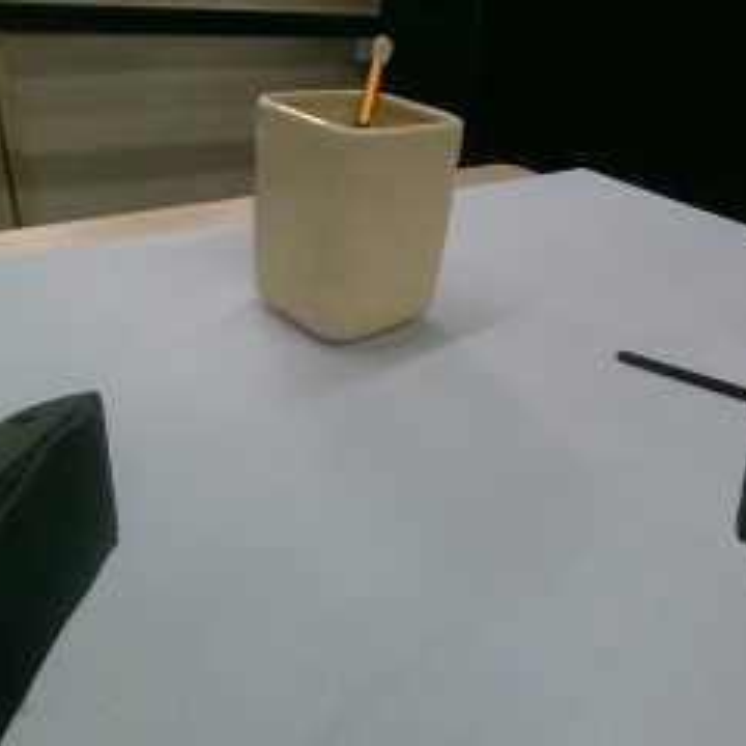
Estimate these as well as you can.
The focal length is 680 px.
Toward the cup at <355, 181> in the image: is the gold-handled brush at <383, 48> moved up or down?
Down.
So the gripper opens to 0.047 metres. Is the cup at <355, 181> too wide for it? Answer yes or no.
Yes.
